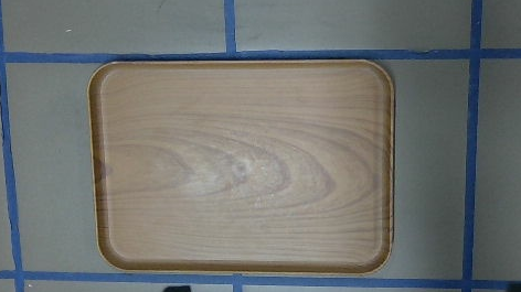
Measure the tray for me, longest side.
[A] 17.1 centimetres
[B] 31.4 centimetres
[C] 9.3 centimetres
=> [B]
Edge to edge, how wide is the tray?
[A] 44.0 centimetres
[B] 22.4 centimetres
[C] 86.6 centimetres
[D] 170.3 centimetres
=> [B]
